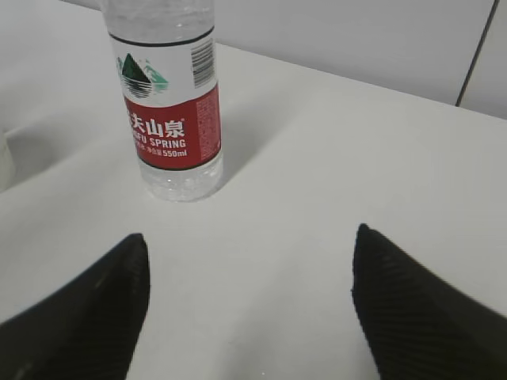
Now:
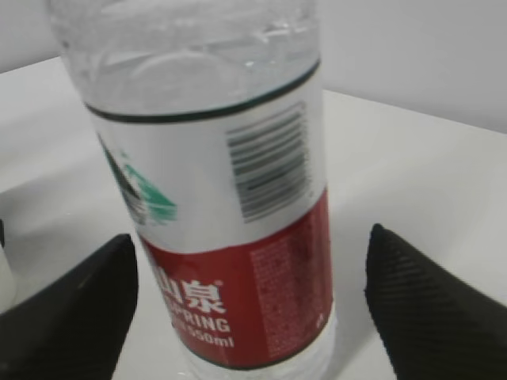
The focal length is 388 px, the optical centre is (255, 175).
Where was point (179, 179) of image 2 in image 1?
[170, 69]
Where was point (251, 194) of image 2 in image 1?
[198, 75]
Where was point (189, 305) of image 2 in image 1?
[167, 135]
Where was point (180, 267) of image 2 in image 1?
[165, 114]
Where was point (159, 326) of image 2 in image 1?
[128, 176]
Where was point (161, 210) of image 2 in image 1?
[161, 85]
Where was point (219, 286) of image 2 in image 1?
[183, 121]
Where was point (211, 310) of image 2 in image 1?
[178, 136]
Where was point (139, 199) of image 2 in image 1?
[150, 82]
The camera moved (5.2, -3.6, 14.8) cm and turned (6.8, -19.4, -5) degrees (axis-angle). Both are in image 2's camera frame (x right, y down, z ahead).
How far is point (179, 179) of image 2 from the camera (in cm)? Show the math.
In image 1: (170, 69)
Lens distortion: small
Corrected for the turn = (170, 69) rotated by (-6.8, 19.4, 5) degrees = (311, 117)
Disparity in x = 311 - 179 = 132 px
Pixels from centre = 311 - 255 = 56 px
Depth = (focal length * move right - pixels from centre * move ahead) / disparity = (388 * 5.2 - 56 * 14.8) / 132 = (2017.6 - 828.8) / 132 = 1188.8 / 132 = 9.0 cm
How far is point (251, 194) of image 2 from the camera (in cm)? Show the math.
In image 1: (198, 75)
Lens distortion: small
Corrected for the turn = (198, 75) rotated by (-6.8, 19.4, 5) degrees = (337, 124)
Disparity in x = 337 - 251 = 86 px
Pixels from centre = 337 - 255 = 82 px
Depth = (focal length * move right - pixels from centre * move ahead) / disparity = (388 * 5.2 - 82 * 14.8) / 86 = (2017.6 - 1213.6) / 86 = 804 / 86 = 9.3 cm
